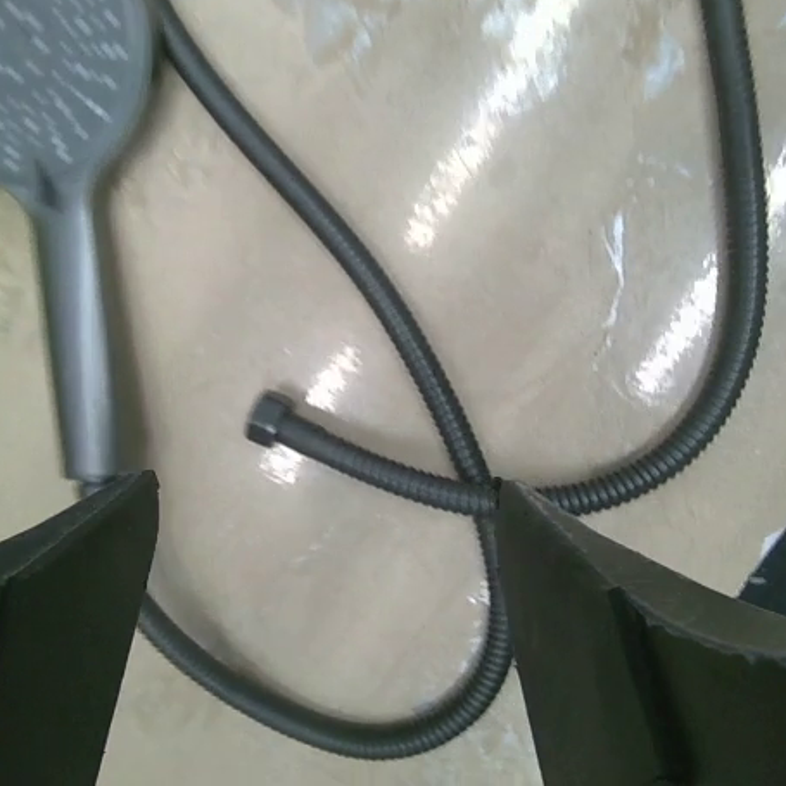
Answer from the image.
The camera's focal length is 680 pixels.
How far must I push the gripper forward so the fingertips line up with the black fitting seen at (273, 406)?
Close to 3.9 inches.
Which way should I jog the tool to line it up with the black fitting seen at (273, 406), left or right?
Left!
